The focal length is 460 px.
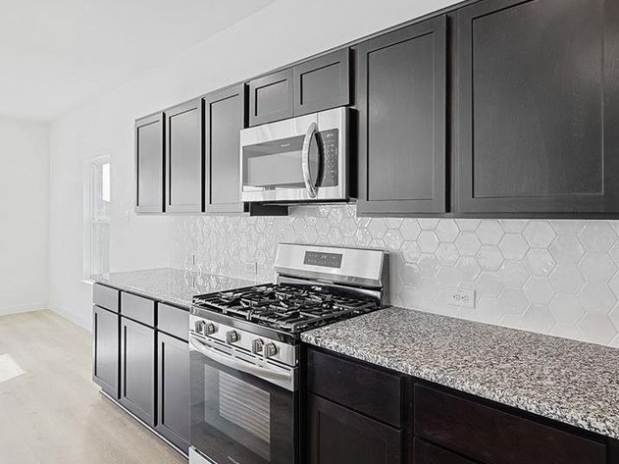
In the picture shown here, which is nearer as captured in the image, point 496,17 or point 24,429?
point 496,17

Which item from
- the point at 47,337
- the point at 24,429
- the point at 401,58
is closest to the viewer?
the point at 401,58

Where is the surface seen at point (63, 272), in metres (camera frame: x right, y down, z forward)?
(-3.41, 0.55, 6.51)

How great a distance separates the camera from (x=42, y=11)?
10.3ft

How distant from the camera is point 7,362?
15.2ft

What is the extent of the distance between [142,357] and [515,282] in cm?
236

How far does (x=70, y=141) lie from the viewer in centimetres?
624

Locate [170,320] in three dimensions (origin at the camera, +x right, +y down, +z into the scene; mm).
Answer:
(-825, 521, 2789)

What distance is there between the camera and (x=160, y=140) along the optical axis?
11.7 ft

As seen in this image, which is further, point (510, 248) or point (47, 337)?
point (47, 337)

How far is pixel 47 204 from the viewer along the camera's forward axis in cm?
699

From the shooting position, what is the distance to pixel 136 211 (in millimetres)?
3918

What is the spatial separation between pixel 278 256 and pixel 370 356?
1409mm

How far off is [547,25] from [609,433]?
48.9 inches

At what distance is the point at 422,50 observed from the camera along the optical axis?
1.87 metres

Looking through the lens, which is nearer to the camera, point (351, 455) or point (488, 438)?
point (488, 438)

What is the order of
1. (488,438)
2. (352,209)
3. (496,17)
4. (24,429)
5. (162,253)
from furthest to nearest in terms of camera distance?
(162,253)
(24,429)
(352,209)
(496,17)
(488,438)

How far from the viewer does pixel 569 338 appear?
181 centimetres

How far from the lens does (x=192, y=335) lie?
2.47 m

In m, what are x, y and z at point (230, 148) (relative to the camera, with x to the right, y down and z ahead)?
(-0.50, -0.52, 2.89)

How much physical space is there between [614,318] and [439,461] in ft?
2.77

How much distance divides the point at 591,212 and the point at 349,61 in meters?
1.25

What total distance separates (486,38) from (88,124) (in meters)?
5.29
